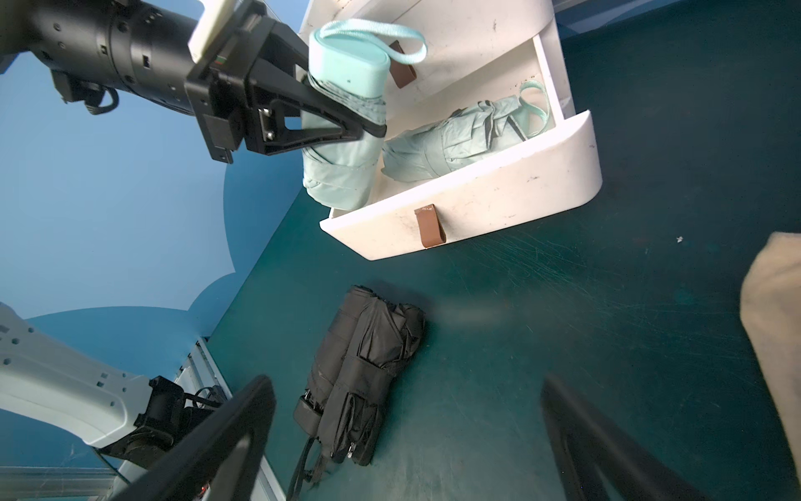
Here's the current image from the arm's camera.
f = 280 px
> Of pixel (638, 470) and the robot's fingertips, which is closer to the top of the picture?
The robot's fingertips
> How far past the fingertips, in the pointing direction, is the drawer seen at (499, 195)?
Roughly 17.6 cm
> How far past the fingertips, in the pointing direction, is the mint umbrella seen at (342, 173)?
Roughly 20.8 cm
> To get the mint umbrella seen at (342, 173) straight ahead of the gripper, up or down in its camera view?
Up
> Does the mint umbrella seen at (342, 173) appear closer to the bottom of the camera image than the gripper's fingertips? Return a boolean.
False
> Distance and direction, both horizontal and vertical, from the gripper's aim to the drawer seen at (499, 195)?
Right by 8.5 cm and up by 0.8 cm
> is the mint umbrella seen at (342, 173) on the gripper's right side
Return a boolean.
False
